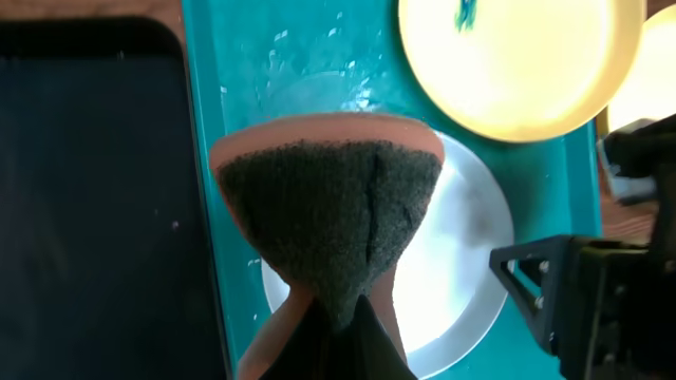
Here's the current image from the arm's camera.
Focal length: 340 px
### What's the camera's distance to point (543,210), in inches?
~11.2 inches

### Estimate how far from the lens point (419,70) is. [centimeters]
~25.0 centimeters

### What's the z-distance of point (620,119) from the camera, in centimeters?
~28.7 centimeters

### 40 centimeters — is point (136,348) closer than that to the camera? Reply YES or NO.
YES

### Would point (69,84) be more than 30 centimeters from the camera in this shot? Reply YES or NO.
NO

